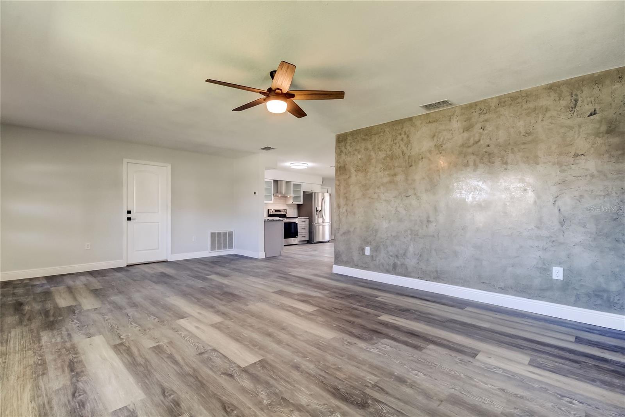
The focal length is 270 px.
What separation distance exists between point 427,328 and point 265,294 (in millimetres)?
2052

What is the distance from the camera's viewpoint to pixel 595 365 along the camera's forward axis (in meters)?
1.98

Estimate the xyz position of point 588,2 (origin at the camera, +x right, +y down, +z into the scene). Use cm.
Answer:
(185, -138, 183)

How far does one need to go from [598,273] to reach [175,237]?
6931 mm

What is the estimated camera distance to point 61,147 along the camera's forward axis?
4.86 meters

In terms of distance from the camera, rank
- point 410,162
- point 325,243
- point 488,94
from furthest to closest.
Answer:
point 325,243
point 410,162
point 488,94

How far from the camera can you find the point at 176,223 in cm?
626

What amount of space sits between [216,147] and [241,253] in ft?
8.94

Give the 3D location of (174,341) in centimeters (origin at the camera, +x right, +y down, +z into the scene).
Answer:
(-118, 113, 233)

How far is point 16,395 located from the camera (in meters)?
1.62

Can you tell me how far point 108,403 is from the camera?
1.56 metres

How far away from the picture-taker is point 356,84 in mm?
2980

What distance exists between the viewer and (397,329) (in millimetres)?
2562

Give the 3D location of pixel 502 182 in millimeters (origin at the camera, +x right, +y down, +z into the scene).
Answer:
(2265, -306, 3262)

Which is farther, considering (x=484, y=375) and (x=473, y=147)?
(x=473, y=147)

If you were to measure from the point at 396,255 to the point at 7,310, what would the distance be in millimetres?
4834

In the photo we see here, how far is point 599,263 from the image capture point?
8.92 ft

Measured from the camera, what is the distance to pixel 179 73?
108 inches

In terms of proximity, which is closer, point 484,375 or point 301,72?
point 484,375

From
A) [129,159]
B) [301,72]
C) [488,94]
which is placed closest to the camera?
[301,72]

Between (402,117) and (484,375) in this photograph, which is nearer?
(484,375)

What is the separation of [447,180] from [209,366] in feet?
11.3

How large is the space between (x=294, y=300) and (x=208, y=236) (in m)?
4.16
